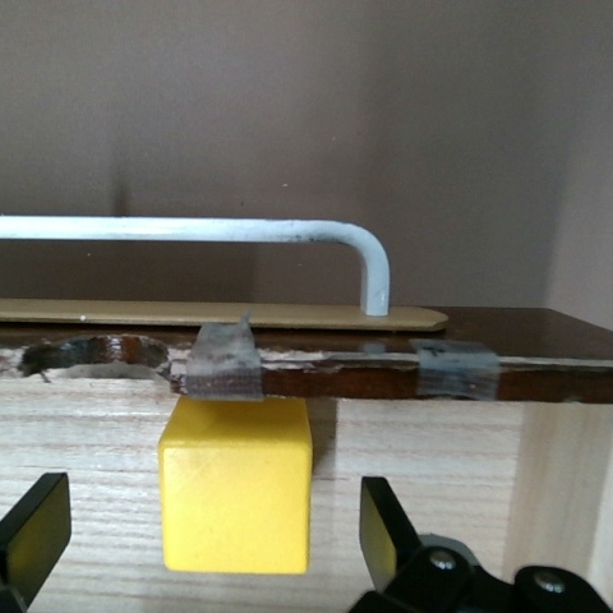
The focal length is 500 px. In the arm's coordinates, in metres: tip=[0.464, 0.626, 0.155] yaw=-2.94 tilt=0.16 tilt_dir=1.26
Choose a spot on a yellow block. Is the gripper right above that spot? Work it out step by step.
Yellow block: pixel (233, 459)
Spot straight below the gripper: (219, 488)
Error right in the picture ≈ 0.005 m
Error up in the picture ≈ 0.014 m
Picture right, in the arm's axes = (cos(yaw), sin(yaw)) = (cos(-2.94), sin(-2.94)) = (-0.980, -0.200)
Picture up, in the arm's axes = (-sin(yaw), cos(yaw)) = (0.200, -0.980)
Move = error right × picture right + error up × picture up = 0.005 × (-0.980, -0.200) + 0.014 × (0.200, -0.980) = (-0.002, -0.015) m
Goal = tip + move = (0.464, 0.626) + (-0.002, -0.015) = (0.462, 0.611) m
Length of the move = √((-0.002)² + (-0.015)²) = 0.015 m
Lined up (within 0.02 m)? 0.015 < 0.02, so yes
